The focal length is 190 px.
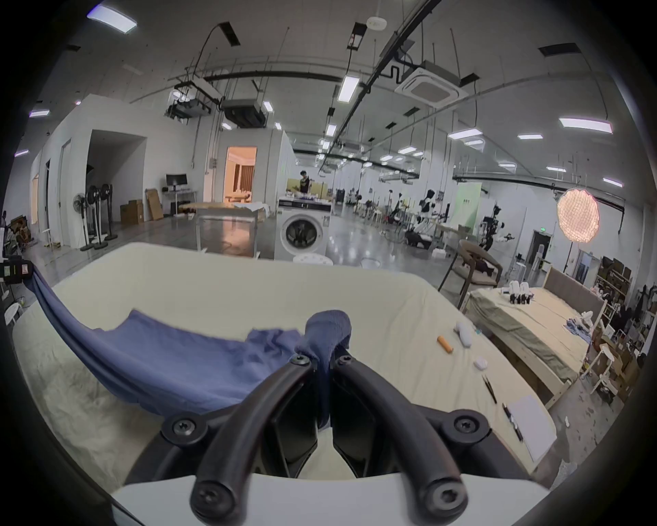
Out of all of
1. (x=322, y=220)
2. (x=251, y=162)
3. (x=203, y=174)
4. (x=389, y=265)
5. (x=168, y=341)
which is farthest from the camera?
(x=251, y=162)

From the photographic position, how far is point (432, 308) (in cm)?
76.9

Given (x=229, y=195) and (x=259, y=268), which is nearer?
(x=259, y=268)

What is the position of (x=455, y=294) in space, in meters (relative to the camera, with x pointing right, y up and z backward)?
(1.756, -0.429, -2.311)

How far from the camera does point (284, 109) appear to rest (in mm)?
6783

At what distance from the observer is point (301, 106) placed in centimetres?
673.0

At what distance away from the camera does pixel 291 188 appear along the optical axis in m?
7.065

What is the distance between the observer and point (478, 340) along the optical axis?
0.566 meters

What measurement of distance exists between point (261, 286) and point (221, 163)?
7.132 meters

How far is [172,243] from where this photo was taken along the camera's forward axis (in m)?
2.562

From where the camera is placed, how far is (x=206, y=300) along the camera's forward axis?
588 mm

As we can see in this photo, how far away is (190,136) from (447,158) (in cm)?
920.7

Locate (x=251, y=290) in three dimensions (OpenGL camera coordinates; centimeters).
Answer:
(-29.5, -10.5, -70.4)

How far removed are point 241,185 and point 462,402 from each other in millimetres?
7763

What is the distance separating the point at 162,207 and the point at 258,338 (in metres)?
6.382

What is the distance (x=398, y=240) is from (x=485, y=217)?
2.547 metres

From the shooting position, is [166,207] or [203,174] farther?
[203,174]

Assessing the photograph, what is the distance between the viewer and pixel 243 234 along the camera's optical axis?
3671 millimetres

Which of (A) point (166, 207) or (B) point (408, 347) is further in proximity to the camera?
(A) point (166, 207)

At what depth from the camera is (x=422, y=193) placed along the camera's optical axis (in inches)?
252.54

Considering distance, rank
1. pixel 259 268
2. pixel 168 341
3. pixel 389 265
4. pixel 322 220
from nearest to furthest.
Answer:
pixel 168 341
pixel 259 268
pixel 322 220
pixel 389 265

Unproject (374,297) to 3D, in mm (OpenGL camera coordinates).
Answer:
(192, -145, -798)

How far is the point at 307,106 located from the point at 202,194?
19.226ft
